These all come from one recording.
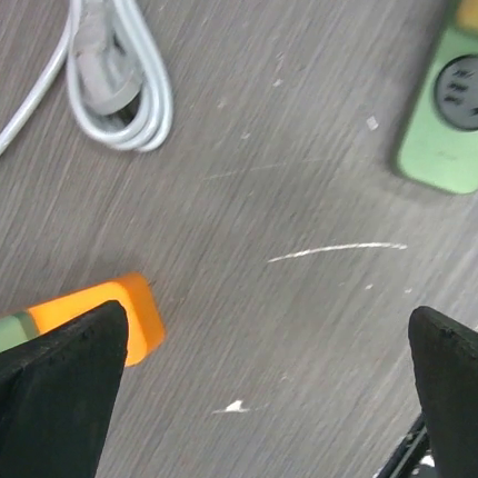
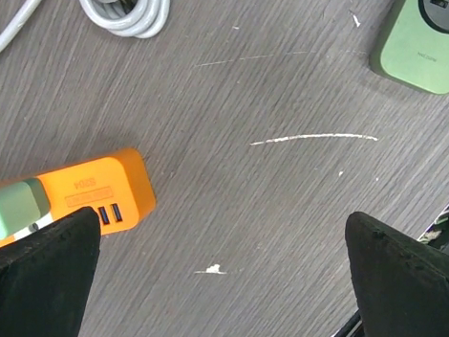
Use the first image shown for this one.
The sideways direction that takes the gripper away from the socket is left.
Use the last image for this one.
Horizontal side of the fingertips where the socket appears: right
